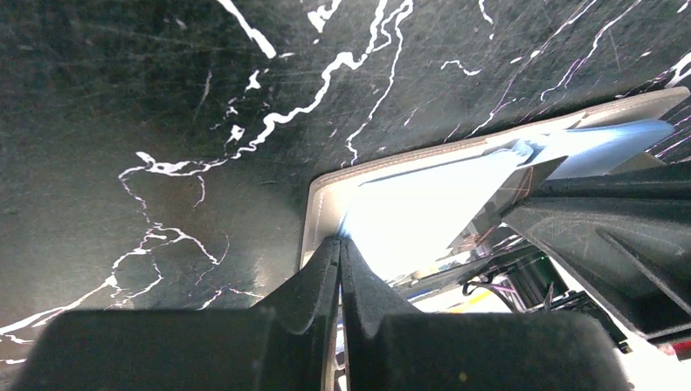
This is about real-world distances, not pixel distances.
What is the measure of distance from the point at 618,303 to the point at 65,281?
205mm

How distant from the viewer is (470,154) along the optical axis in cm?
12.1

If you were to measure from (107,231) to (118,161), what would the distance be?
0.091 feet

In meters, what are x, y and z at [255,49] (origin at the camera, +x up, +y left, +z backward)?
(0.023, 0.014, -0.060)

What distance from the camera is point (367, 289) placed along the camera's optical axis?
0.293 ft

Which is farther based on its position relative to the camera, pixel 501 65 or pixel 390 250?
pixel 390 250

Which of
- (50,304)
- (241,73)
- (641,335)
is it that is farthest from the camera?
(641,335)

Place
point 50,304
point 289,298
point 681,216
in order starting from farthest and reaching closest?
1. point 681,216
2. point 50,304
3. point 289,298

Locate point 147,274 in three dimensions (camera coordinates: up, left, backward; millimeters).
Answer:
(-25, 62, -117)

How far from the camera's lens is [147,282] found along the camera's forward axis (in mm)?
122

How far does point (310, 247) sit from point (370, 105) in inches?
2.61

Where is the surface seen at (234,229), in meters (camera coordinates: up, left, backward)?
(-0.010, 0.033, -0.113)

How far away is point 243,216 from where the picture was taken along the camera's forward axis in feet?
0.356

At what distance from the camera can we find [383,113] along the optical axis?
0.091m

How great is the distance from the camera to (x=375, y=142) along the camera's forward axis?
0.101 meters

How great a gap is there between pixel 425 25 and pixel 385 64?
1.0 centimetres

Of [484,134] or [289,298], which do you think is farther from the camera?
[484,134]

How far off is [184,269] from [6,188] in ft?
0.213

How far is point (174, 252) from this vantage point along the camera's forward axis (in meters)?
0.111

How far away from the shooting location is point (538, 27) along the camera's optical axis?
84 millimetres

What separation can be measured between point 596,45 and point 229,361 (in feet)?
0.389

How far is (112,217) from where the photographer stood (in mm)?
84

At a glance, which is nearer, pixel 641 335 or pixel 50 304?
pixel 50 304
